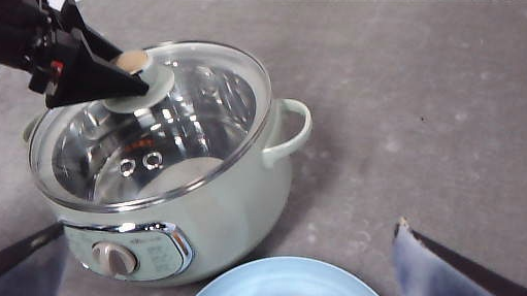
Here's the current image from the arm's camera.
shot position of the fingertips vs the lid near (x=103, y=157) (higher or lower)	lower
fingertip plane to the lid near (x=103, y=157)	0.36 meters
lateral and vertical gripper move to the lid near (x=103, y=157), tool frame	0.14 meters left, 0.12 meters down
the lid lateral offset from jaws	0.14 meters left
